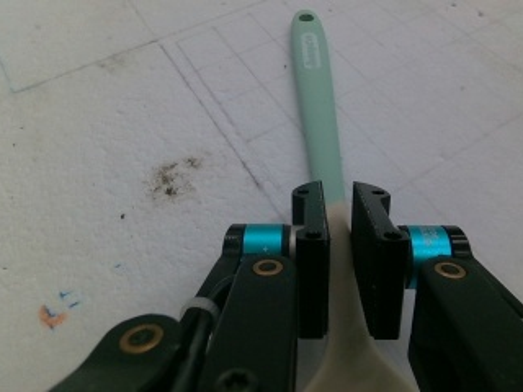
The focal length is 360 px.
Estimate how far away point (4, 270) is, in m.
0.109
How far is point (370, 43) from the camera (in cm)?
16.5
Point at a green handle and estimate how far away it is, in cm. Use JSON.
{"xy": [309, 46], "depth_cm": 15.9}
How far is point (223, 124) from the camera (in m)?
0.139
